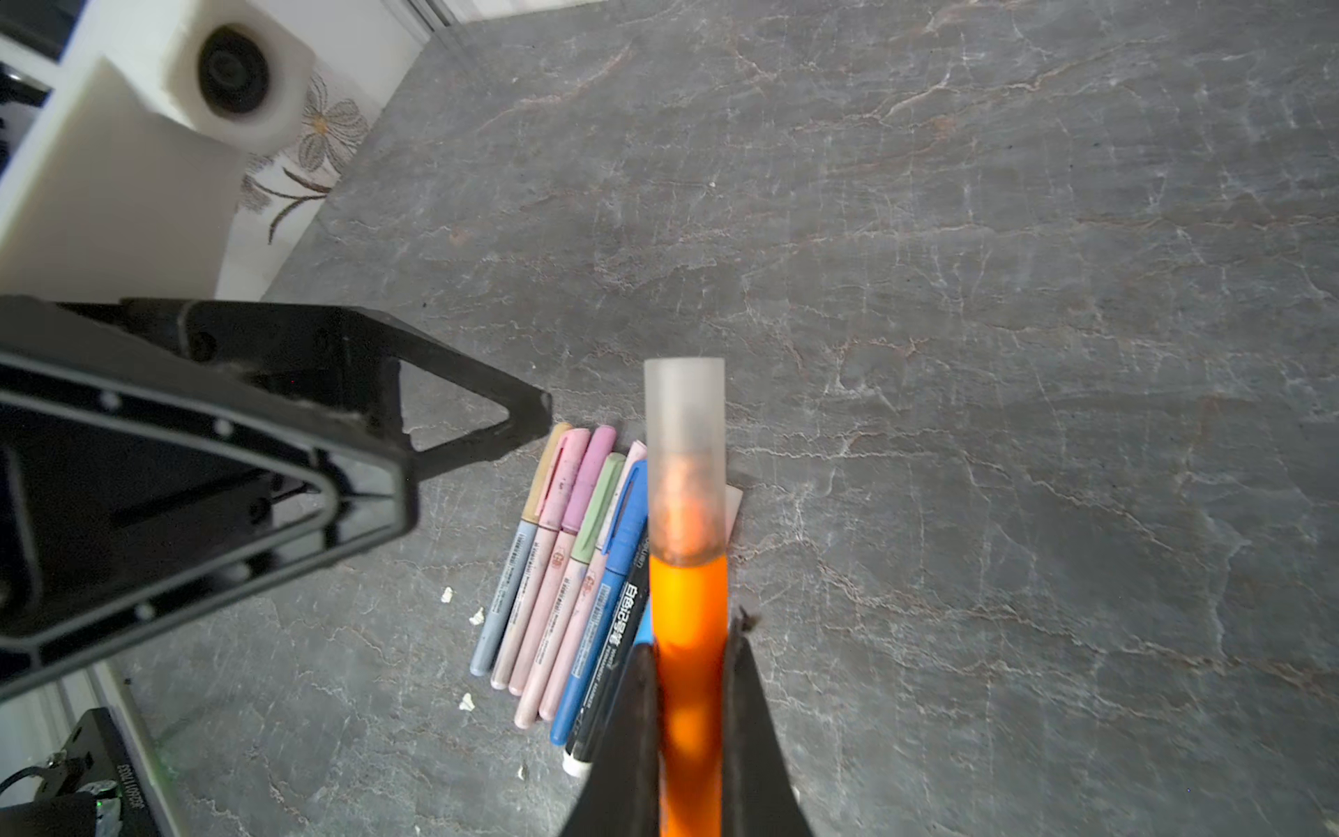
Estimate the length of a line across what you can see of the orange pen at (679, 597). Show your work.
Real span ≈ 1.4 cm
Edges: (654, 598), (727, 596)
Apparent span = √((727 - 654)² + (598 - 596)²) = 73 px
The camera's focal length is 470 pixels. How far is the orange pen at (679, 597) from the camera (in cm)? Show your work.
Depth = focal length × real span / apparent span = 470 × 1.4 / 73 = 9.0 cm
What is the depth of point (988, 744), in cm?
17.6
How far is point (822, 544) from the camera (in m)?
0.223
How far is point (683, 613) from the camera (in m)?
0.087
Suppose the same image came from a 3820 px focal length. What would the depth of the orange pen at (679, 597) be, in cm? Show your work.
Depth = focal length × real span / apparent span = 3820 × 1.4 / 73 = 73.3 cm
